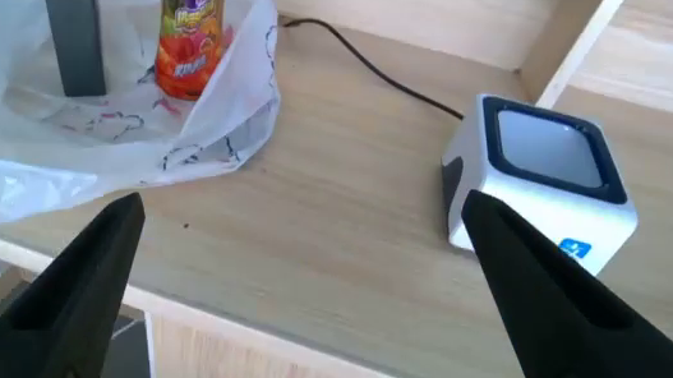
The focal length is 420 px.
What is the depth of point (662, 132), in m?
0.421
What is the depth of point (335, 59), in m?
0.422
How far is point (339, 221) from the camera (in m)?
0.264
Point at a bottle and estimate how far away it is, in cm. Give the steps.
Pixel: (190, 45)
Edge pixels: (159, 45), (221, 46)
Size in pixels = √((221 − 159)² + (46 − 45)²) = 62 px
Real size ≈ 4.9 cm
Distance from the camera = focal length × real size / size in pixels = 420 × 4.9 / 62 = 33.2 cm
